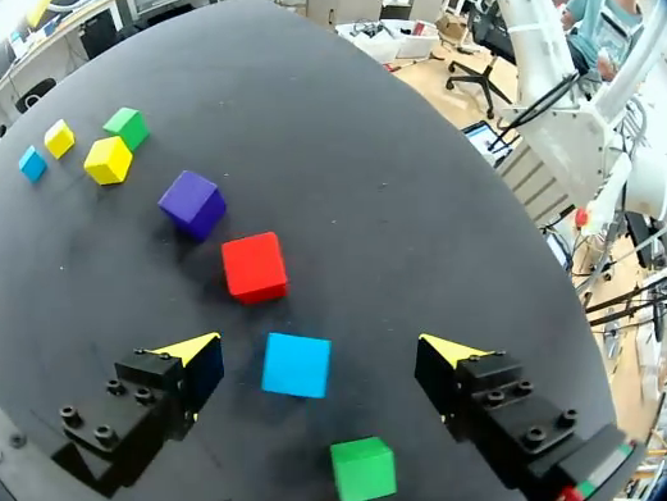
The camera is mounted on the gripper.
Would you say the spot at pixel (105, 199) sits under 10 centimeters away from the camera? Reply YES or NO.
NO
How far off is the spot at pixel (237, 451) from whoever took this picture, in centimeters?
12.5 centimeters
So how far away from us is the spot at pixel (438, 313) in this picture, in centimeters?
17.3 centimeters
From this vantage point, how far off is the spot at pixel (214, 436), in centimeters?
12.6 centimeters
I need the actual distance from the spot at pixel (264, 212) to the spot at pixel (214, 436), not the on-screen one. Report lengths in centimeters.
15.7 centimeters
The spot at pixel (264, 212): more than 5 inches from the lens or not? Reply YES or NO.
YES
